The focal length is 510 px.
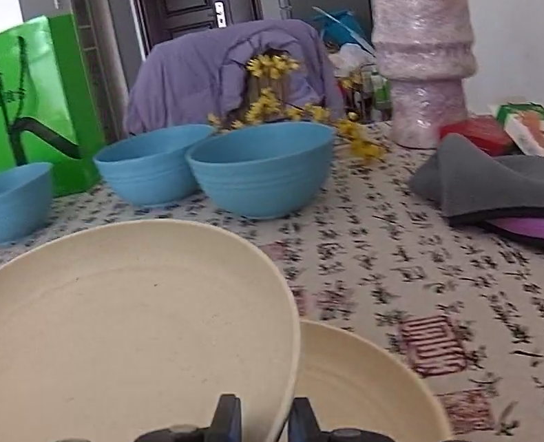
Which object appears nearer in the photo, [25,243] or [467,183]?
[467,183]

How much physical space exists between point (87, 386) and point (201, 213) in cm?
37.6

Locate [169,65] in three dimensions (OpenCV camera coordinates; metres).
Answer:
(-0.270, -0.422, 1.318)

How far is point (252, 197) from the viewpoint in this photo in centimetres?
47.1

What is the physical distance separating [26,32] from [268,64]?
0.352 metres

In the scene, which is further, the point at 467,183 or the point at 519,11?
the point at 519,11

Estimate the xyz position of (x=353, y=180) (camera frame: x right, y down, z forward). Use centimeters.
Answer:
(9.1, -4.6, 57.3)

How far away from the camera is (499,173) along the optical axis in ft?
1.309

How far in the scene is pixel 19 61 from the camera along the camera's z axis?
0.651 m

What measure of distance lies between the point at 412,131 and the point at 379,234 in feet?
0.863

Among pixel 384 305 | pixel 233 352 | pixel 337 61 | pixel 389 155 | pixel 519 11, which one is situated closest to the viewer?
pixel 233 352

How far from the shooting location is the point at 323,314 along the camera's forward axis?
1.129 feet

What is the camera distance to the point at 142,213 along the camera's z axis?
59.1 cm

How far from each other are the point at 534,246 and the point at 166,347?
322 millimetres

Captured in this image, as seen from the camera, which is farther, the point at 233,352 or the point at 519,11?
the point at 519,11

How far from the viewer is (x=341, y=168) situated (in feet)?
2.033

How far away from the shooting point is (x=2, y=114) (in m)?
0.681

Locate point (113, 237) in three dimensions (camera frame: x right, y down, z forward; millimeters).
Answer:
(-73, 6, 230)

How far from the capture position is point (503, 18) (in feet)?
3.739

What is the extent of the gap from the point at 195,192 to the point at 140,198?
74mm

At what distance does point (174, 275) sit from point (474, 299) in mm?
217

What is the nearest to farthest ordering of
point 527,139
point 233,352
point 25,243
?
point 233,352
point 527,139
point 25,243

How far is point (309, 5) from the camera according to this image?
300.1 centimetres
